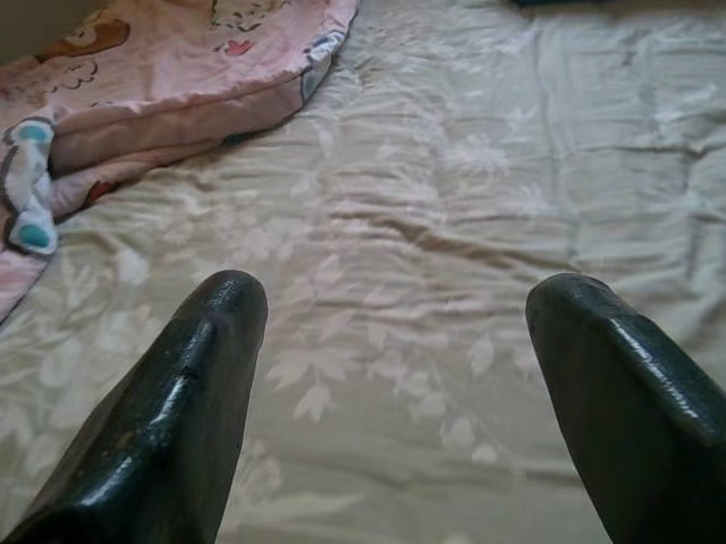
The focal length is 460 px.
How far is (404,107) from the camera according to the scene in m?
0.661

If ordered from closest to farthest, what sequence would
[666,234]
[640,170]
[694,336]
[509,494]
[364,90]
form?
[509,494]
[694,336]
[666,234]
[640,170]
[364,90]

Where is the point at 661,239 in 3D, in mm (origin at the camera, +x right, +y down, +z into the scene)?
(289, -31, 432)

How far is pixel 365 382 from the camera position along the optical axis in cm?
35.8

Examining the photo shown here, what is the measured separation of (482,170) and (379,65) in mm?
342

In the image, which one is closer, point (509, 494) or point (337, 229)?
point (509, 494)

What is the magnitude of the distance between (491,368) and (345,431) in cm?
12.3

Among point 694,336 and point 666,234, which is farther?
point 666,234

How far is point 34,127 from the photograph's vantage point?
524mm

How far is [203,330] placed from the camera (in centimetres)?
7.2

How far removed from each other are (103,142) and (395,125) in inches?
14.86

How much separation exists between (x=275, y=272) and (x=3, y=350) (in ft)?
0.814

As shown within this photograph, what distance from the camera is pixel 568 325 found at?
3.31 inches

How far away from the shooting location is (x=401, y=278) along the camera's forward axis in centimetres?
43.2

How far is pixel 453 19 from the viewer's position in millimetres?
875

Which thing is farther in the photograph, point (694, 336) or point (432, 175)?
point (432, 175)

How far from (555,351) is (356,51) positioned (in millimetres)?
831

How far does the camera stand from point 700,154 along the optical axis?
51.7 cm

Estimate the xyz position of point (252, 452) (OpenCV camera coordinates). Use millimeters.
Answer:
(-79, 131, 326)

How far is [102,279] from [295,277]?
20.1 centimetres

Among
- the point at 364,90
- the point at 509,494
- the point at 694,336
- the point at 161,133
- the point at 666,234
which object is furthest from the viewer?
the point at 364,90

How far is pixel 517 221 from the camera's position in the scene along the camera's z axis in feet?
1.546

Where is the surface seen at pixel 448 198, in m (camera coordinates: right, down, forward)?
(0.097, -0.082, 0.510)
